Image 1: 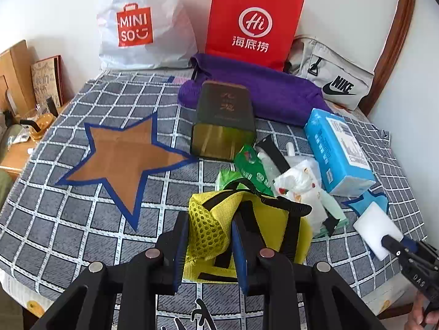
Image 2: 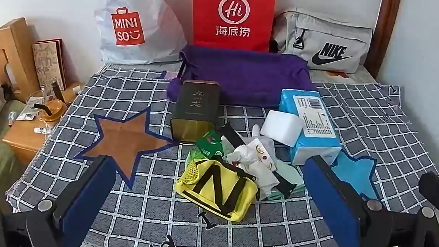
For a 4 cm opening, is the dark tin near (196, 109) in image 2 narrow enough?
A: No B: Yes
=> A
